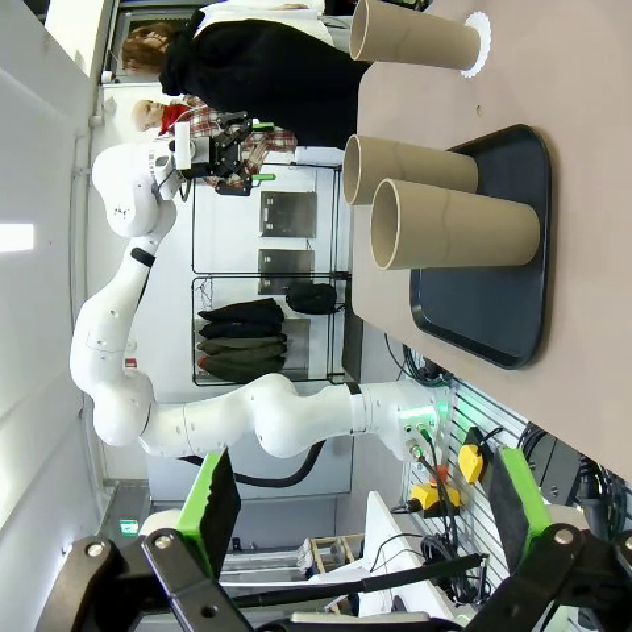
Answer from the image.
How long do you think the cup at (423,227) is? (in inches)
It comes to about 6.8in.

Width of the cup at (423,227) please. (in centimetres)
About 7.2cm, judging by the image.

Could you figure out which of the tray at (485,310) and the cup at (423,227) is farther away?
The tray lies farther out.

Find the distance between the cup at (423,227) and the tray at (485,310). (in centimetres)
I get 19.8cm.

